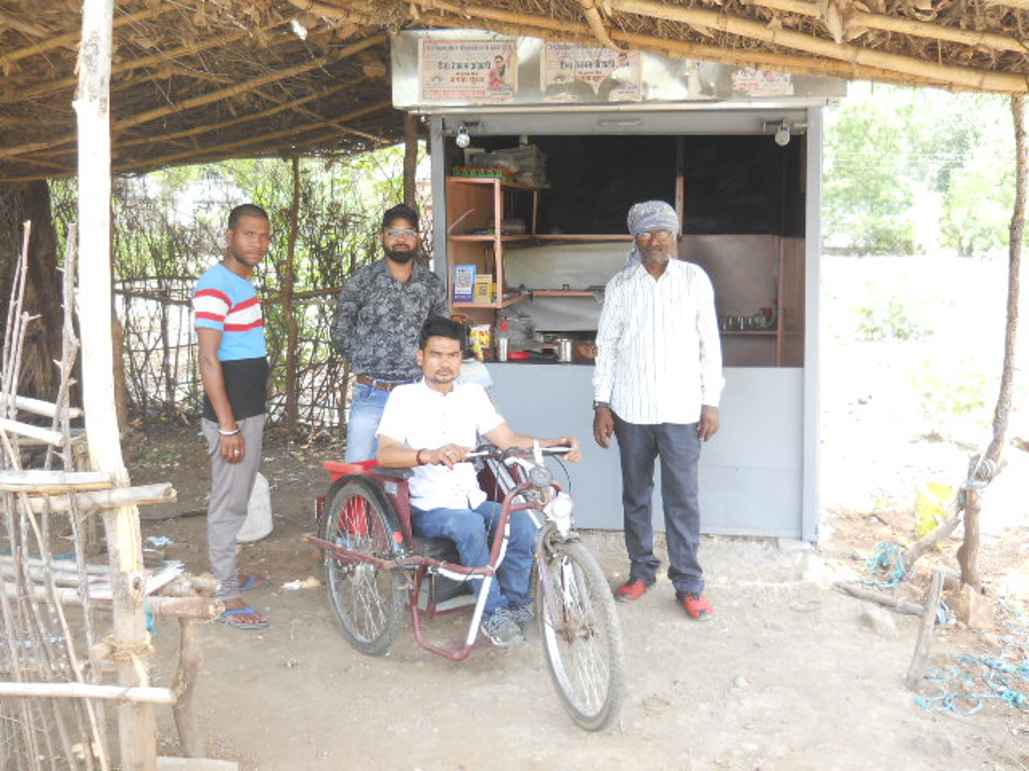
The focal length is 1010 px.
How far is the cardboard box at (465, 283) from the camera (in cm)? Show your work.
Edges: (465, 264), (464, 302)
True span: about 20.9 cm
Span in the image = sqrt((465 - 464)^2 + (302 - 264)^2) = 38 px
Distance = focal length * true span / span in the image = 1010 * 20.9 / 38 = 555.5 cm
